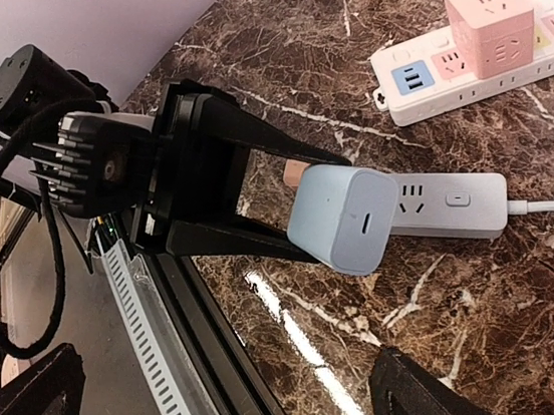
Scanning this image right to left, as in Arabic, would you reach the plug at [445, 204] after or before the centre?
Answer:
before
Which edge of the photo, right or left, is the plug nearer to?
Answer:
right
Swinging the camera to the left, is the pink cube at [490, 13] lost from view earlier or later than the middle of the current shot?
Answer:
earlier
